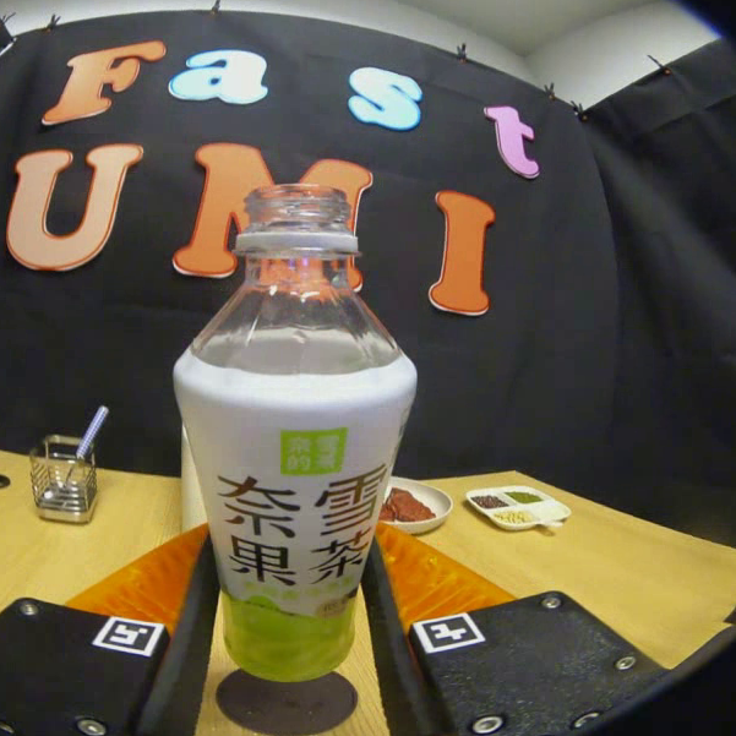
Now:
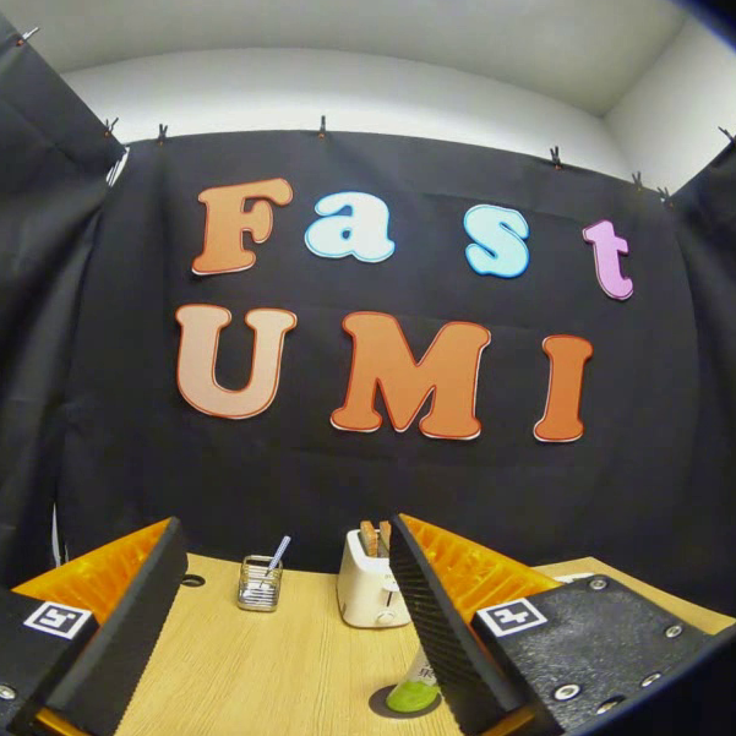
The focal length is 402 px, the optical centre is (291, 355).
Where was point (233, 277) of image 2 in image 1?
[83, 123]
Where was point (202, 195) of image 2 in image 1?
[72, 60]
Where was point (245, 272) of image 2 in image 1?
[97, 116]
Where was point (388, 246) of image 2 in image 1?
[261, 91]
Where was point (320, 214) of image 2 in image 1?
[190, 66]
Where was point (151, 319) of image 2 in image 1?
out of view
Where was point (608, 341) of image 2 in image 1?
[511, 213]
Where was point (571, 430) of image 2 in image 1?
[474, 302]
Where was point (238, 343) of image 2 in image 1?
[75, 184]
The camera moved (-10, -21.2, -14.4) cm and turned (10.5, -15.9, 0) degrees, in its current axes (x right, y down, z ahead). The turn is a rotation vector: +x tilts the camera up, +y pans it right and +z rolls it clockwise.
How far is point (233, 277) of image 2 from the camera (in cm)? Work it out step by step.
Match in image 1: (83, 123)
Lens distortion: too large to triangulate
Depth ≈ 95.8 cm
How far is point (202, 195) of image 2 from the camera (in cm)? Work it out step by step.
Match in image 1: (72, 60)
Lens distortion: too large to triangulate
Depth ≈ 104.1 cm
